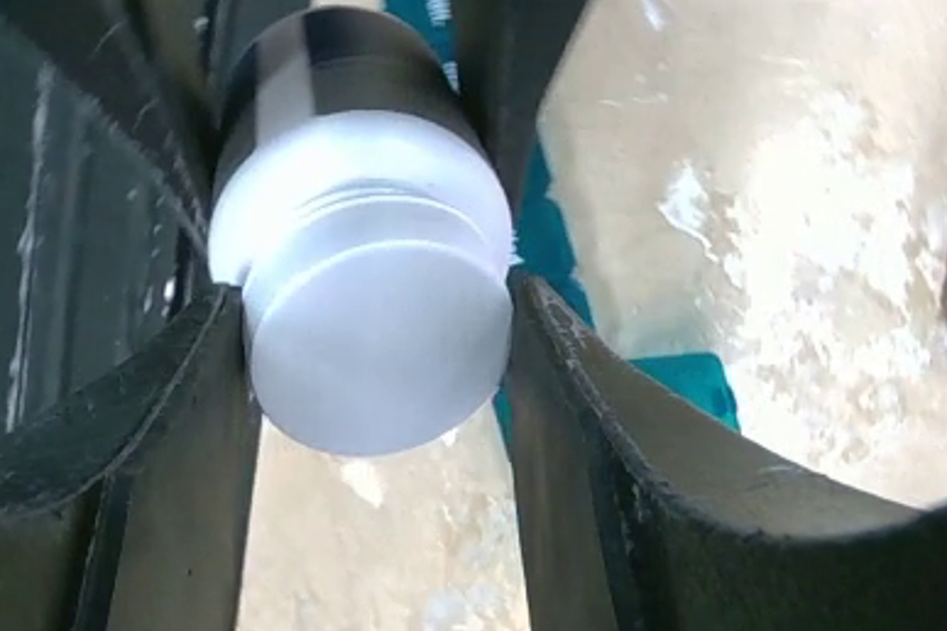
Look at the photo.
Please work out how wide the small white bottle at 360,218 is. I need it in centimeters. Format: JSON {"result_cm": 4.5}
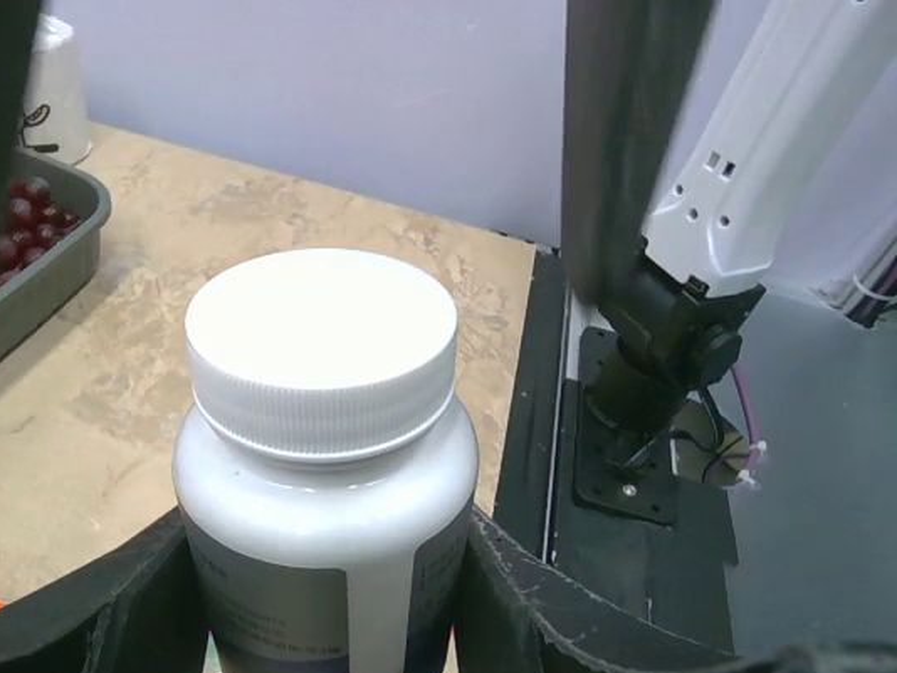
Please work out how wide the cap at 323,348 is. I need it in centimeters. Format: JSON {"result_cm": 3.6}
